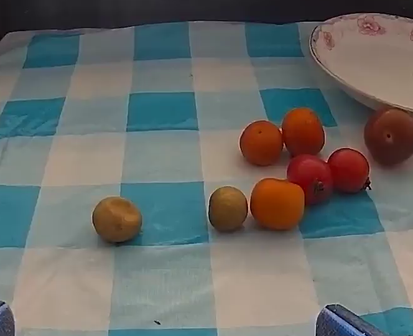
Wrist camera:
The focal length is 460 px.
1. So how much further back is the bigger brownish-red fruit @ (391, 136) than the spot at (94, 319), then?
0.076 meters
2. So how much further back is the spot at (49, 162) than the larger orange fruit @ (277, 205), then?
0.053 meters
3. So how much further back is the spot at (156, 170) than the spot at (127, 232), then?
0.057 meters
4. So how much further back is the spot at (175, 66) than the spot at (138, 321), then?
0.196 meters
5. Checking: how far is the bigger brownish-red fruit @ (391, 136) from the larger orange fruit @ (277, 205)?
0.102 meters
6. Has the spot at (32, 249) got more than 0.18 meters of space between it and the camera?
Yes
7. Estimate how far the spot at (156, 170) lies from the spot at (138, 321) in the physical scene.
0.119 meters
